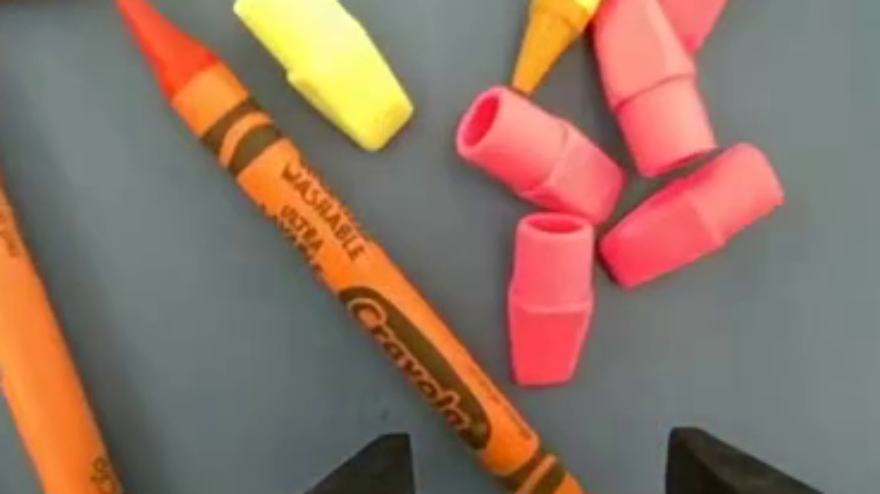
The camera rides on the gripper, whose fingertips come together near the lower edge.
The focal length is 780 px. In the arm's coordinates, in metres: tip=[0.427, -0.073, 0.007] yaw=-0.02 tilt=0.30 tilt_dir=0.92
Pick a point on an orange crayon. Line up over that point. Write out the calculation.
Orange crayon: pixel (349, 278)
Going straight down, the gripper lands at: (535, 476)
Offset right in the picture: about -0.026 m
Offset up in the picture: about 0.028 m
Picture right, in the arm's axes = (cos(yaw), sin(yaw)) = (cos(-0.02), sin(-0.02)) = (1.000, -0.020)
Picture up, in the arm's axes = (-sin(yaw), cos(yaw)) = (0.020, 1.000)
Move = offset right * picture right + offset up * picture up = -0.026 * (1.000, -0.020) + 0.028 * (0.020, 1.000) = (-0.025, 0.029) m
New position = tip + move = (0.427, -0.073) + (-0.025, 0.029) = (0.402, -0.044) m
Length of the move = sqrt((-0.025)^2 + 0.029^2) = 0.038 m
Lined up already (within 0.02 m)? 0.038 >= 0.02, so no
